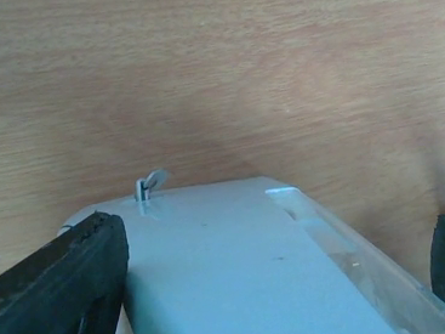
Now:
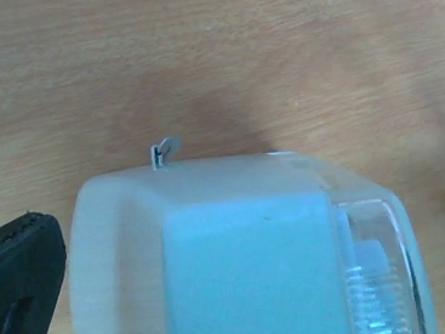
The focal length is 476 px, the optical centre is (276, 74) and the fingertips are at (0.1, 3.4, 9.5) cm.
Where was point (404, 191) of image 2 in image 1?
[390, 209]
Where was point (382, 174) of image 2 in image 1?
[369, 189]
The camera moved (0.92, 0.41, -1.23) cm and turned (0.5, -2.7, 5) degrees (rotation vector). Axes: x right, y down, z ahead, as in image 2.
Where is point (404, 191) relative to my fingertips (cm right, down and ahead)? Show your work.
In image 1: (390, 209)
Lens distortion: small
With the camera's turn undone = (390, 209) rotated by (-0.5, 2.7, -5) degrees = (426, 204)
Shift in x = 426 - 404 = 22 px
Pixels from centre = 426 - 276 = 150 px
Depth = (focal length × move right - pixels from centre × move ahead) / shift = (476 × 0.92 - 150 × (-1.23)) / 22 = (437.92 - (-184.5)) / 22 = 622.42 / 22 = 28.3 cm
Right of the camera = (x - centre x) × depth / focal length = (404 - 276) × 28.3 / 476 = 7.6 cm
Down from the camera = (y - centre y) × depth / focal length = (191 - 74) × 28.3 / 476 = 7.0 cm
Offset = (right, down, depth) - fingertips = (7.6, 7.0, 28.3) - (0.1, 3.4, 9.5) = (7.5, 3.6, 18.8) cm
Would closing now pinch that exact spot? no
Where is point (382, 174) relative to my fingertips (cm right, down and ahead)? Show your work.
In image 1: (369, 189)
Lens distortion: small
With the camera's turn undone = (369, 189) rotated by (-0.5, 2.7, -5) degrees = (403, 185)
Shift in x = 403 - 382 = 21 px
Pixels from centre = 403 - 276 = 127 px
Depth = (focal length × move right - pixels from centre × move ahead) / shift = (476 × 0.92 - 127 × (-1.23)) / 21 = (437.92 - (-156.21)) / 21 = 594.13 / 21 = 28.3 cm
Right of the camera = (x - centre x) × depth / focal length = (382 - 276) × 28.3 / 476 = 6.3 cm
Down from the camera = (y - centre y) × depth / focal length = (174 - 74) × 28.3 / 476 = 5.9 cm
Offset = (right, down, depth) - fingertips = (6.3, 5.9, 28.3) - (0.1, 3.4, 9.5) = (6.2, 2.5, 18.8) cm
Would closing now pinch that exact spot? no
